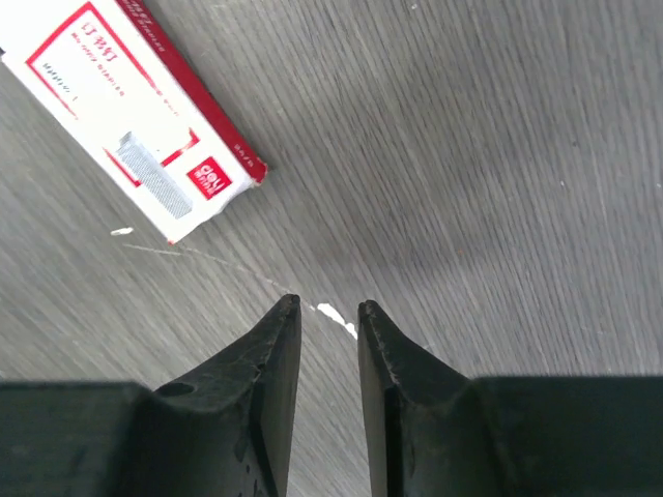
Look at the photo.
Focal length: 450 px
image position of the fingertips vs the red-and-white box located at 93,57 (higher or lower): Lower.
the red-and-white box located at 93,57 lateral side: Left.
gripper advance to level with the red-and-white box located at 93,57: 33mm.
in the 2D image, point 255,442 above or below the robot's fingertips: Below.
